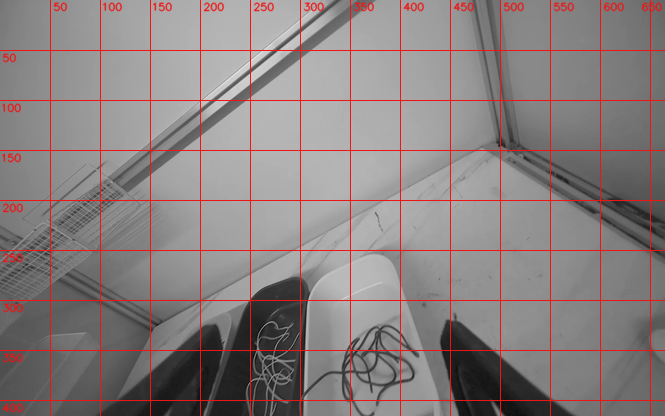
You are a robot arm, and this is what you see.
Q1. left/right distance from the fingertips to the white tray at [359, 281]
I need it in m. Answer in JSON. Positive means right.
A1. {"right_m": 0.061}

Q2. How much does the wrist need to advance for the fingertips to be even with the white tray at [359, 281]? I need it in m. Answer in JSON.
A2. {"estimate_m": 0.259}

